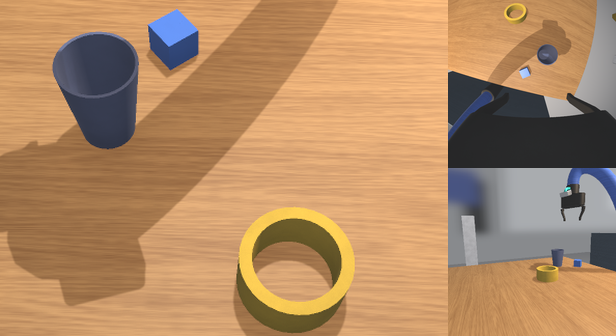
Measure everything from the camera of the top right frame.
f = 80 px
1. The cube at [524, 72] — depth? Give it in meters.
0.363 meters
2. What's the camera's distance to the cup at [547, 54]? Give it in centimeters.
36.8 centimeters
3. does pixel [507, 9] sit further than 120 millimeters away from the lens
Yes
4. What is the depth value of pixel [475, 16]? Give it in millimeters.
278 millimeters
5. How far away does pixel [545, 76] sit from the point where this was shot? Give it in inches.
16.1 inches
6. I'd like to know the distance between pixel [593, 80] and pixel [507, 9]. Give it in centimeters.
171.7 centimeters
